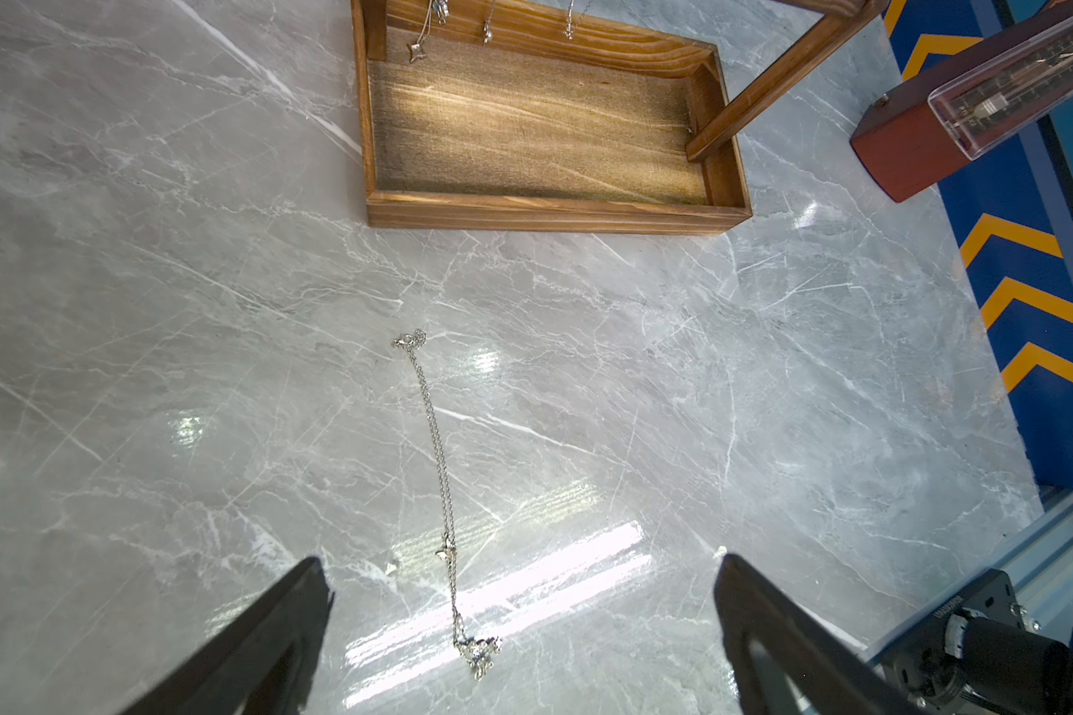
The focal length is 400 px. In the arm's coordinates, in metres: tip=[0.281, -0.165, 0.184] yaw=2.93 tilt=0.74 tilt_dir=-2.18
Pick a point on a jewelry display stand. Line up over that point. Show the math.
Jewelry display stand: pixel (534, 130)
Where the gripper would land: (433, 492)
Error right in the picture: about 0.068 m
Error up in the picture: about 0.255 m
Picture right, in the arm's axes = (cos(yaw), sin(yaw)) = (cos(2.93), sin(2.93)) = (-0.978, 0.210)
Picture up, in the arm's axes = (-sin(yaw), cos(yaw)) = (-0.210, -0.978)
Move = error right * picture right + error up * picture up = 0.068 * (-0.978, 0.210) + 0.255 * (-0.210, -0.978) = (-0.120, -0.235) m
Goal = tip + move = (0.281, -0.165) + (-0.120, -0.235) = (0.161, -0.400) m
Distance to move = sqrt((-0.120)^2 + (-0.235)^2) = 0.264 m
Lined up before the move (within 0.02 m)? 0.264 >= 0.02, so no
